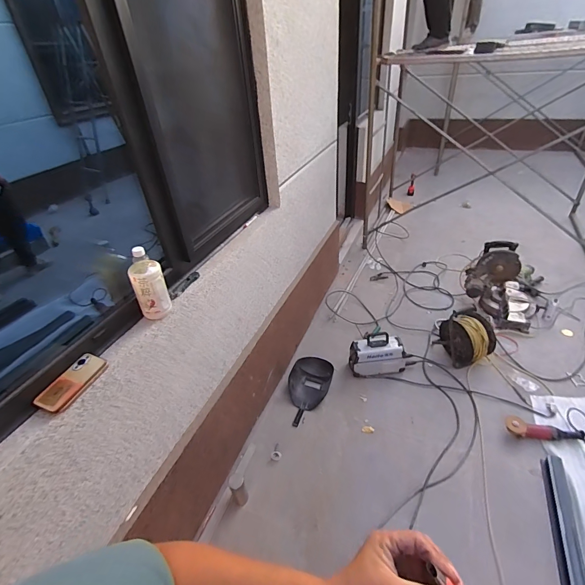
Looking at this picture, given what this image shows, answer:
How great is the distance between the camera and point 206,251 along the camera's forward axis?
1.278 metres

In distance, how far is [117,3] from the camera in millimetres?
785

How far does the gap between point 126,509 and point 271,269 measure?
111.6 centimetres

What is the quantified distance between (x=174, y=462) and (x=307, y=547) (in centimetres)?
66.2

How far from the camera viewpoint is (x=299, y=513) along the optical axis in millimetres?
1450

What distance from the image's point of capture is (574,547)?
1258mm

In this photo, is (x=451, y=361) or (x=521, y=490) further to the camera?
(x=451, y=361)

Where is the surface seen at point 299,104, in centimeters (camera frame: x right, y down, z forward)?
(3.2, -91.9, 163.0)

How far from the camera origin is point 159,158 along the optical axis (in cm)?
97.8

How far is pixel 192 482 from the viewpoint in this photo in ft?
4.269

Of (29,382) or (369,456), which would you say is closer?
(29,382)

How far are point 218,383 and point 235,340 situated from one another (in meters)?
0.194

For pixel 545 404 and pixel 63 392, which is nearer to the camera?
pixel 63 392

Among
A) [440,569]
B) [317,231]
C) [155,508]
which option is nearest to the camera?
[440,569]

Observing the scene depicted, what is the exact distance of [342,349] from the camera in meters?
2.135

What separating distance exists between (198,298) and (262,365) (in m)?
0.669

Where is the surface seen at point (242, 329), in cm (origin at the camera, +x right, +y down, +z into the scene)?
(-22.6, 16.7, 150.8)

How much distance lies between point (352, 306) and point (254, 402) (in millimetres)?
1110

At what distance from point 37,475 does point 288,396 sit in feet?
4.251

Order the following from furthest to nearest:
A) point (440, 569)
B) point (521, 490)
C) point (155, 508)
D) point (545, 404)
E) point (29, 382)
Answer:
point (545, 404), point (521, 490), point (155, 508), point (29, 382), point (440, 569)

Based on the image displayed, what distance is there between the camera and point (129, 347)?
0.937m

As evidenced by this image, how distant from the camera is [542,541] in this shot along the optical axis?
130.8 cm

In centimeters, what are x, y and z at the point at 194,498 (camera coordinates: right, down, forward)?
(-39.5, 83.1, 134.5)
